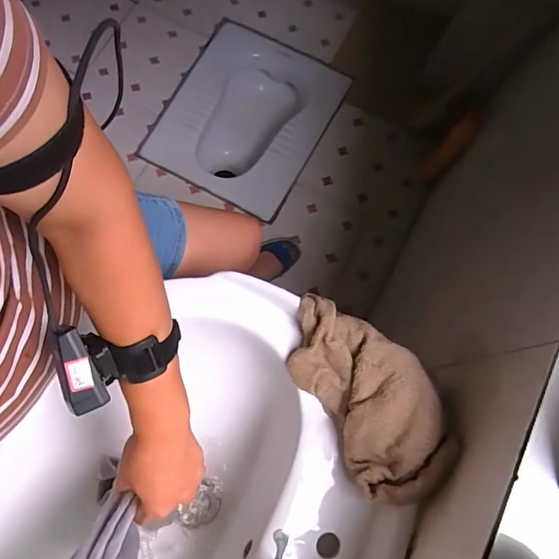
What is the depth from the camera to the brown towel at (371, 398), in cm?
51.2
